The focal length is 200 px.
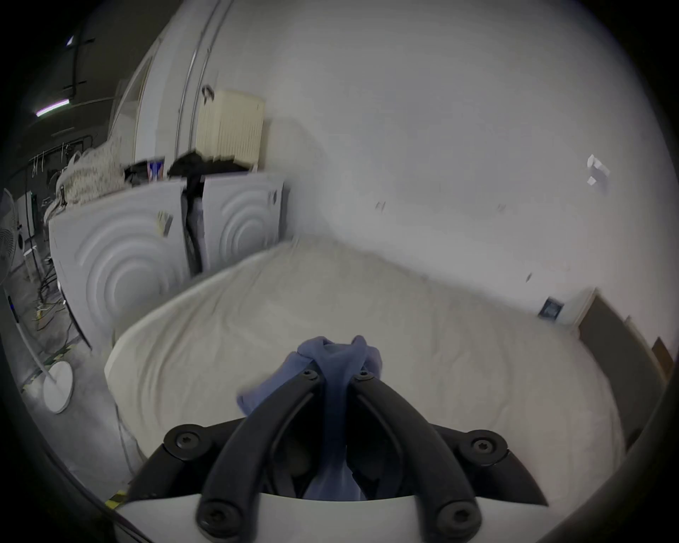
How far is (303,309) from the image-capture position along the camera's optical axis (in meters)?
0.592

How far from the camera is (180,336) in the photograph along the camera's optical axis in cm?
39.3

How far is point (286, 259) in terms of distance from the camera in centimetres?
84.4

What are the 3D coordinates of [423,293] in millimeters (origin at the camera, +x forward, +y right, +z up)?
(805, 354, -90)

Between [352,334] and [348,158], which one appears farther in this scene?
[348,158]

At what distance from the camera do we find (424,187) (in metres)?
0.936

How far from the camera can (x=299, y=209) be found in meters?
1.291

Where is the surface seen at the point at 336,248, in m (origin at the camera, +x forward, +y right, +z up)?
(1.055, -0.018, 0.128)

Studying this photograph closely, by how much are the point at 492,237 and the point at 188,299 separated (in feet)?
4.462

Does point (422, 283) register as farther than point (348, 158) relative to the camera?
No

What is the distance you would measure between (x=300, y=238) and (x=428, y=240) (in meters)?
0.705

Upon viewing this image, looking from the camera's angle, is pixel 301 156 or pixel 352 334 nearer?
pixel 352 334

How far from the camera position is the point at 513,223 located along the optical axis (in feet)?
2.584

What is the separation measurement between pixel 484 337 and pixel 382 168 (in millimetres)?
948

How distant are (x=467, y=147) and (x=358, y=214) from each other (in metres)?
0.727

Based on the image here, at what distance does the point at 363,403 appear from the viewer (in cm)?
7.0

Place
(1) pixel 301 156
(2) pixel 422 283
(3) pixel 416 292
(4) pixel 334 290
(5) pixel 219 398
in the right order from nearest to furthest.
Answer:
(5) pixel 219 398 → (4) pixel 334 290 → (3) pixel 416 292 → (2) pixel 422 283 → (1) pixel 301 156

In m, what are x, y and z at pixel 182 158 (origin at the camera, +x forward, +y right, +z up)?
(0.731, -0.830, 0.604)

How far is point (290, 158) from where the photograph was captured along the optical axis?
117.2 centimetres

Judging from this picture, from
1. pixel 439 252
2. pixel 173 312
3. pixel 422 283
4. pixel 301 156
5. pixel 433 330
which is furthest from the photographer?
pixel 301 156

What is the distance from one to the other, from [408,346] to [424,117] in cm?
107.1

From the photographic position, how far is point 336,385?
0.288ft

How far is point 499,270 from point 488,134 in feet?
2.438
